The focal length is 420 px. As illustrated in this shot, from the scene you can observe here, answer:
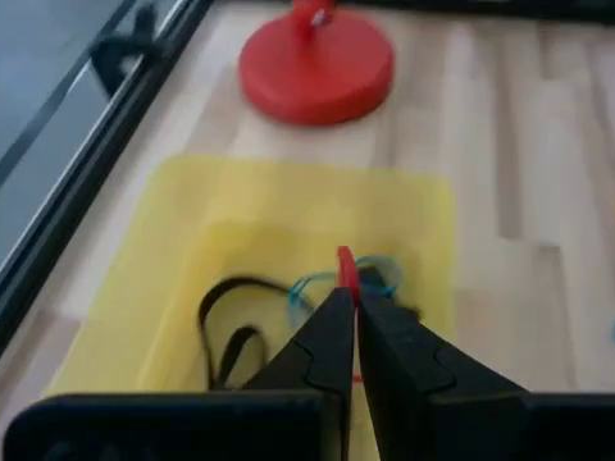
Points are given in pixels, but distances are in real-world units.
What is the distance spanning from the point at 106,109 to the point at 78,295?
178 millimetres

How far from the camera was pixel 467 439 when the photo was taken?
45mm

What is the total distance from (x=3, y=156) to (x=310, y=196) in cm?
188.8

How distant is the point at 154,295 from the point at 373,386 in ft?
0.76

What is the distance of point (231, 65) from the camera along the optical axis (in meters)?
0.42

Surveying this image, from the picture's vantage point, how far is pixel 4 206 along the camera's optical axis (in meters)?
1.52

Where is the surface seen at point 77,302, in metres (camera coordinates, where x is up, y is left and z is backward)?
(-0.051, 0.161, -0.293)

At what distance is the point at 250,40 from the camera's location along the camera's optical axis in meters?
0.40

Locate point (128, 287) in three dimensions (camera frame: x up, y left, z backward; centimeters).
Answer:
(-3.7, 11.5, -26.8)

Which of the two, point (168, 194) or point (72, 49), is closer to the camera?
point (168, 194)

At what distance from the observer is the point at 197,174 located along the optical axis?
0.28 m

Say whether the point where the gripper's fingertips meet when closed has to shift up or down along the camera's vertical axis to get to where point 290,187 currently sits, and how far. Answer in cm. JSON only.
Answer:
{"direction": "up", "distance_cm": 4.9}

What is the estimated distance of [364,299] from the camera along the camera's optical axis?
0.10 m

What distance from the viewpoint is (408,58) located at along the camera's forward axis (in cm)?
41.3

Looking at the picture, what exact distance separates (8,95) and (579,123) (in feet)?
7.48

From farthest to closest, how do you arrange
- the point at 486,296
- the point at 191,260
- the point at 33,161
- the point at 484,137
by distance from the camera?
the point at 33,161, the point at 484,137, the point at 191,260, the point at 486,296

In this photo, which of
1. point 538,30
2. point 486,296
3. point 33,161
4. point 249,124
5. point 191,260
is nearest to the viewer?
point 486,296

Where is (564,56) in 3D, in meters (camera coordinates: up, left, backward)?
(0.170, -0.251, -0.398)

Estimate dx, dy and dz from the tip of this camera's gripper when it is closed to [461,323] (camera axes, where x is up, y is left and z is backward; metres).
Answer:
(-0.040, -0.088, -0.157)

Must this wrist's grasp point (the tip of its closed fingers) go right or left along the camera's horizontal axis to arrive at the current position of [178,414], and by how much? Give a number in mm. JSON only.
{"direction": "left", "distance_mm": 23}

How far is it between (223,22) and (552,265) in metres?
0.41

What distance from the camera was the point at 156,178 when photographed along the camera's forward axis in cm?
26.7

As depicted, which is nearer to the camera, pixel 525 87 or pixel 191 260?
pixel 191 260

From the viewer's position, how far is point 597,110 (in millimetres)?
358

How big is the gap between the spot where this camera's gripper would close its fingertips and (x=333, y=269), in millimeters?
182

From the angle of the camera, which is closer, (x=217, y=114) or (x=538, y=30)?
(x=217, y=114)

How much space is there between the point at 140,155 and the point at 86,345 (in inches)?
6.69
